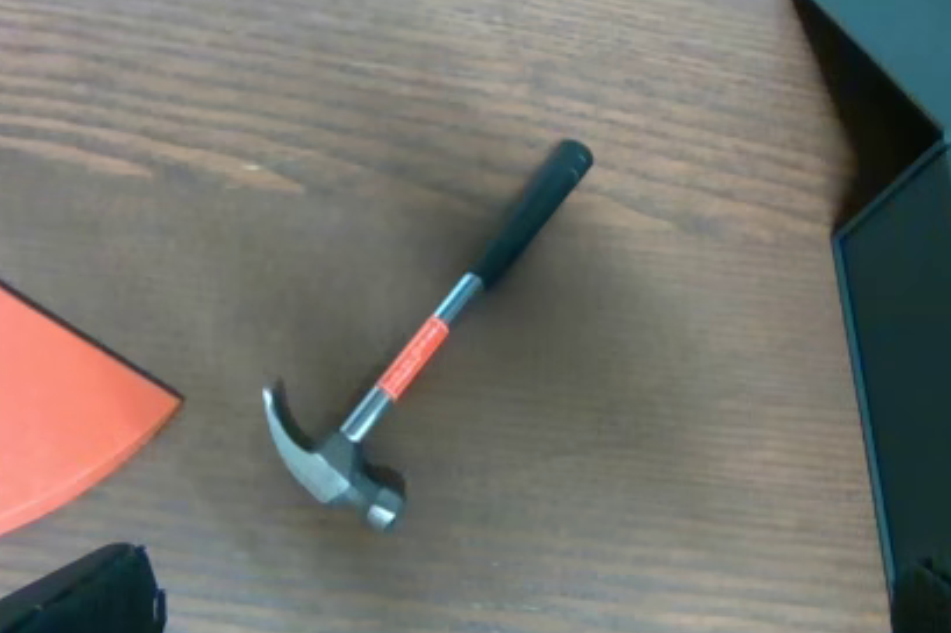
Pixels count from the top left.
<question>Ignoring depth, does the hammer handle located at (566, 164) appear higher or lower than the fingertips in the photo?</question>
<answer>In the photo, the hammer handle located at (566, 164) appears higher than the fingertips.</answer>
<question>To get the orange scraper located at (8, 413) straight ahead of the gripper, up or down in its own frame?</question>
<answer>The gripper should go down.</answer>
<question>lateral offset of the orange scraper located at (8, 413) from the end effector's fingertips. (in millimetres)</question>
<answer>That's 179 mm left.</answer>
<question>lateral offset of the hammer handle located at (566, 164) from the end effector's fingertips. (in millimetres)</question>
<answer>That's 16 mm right.</answer>
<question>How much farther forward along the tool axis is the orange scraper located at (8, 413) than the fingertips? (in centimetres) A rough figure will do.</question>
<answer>Roughly 15 cm.</answer>
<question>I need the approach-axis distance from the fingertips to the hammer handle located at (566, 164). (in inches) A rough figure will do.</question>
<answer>10 in more.</answer>
